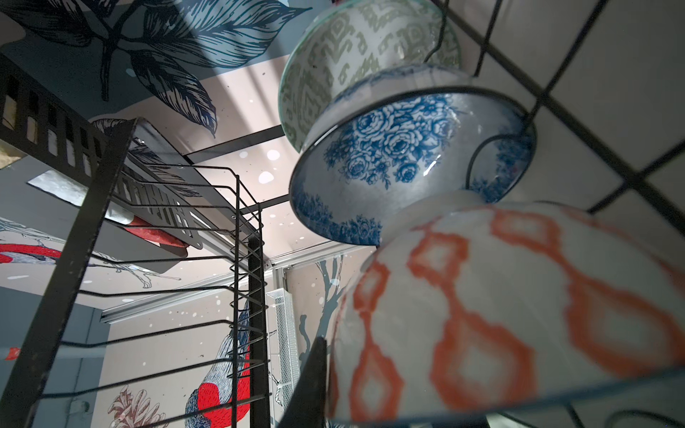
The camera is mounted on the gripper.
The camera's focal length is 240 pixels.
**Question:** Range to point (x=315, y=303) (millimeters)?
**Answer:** Around 726 mm.

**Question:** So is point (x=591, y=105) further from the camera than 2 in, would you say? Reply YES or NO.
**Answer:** YES

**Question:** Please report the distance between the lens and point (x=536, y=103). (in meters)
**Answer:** Approximately 0.09 m.

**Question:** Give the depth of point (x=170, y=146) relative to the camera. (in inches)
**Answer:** Roughly 8 in.

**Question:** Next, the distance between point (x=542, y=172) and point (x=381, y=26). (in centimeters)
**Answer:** That's roughly 13 cm.

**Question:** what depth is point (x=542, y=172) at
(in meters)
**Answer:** About 0.10 m from the camera.

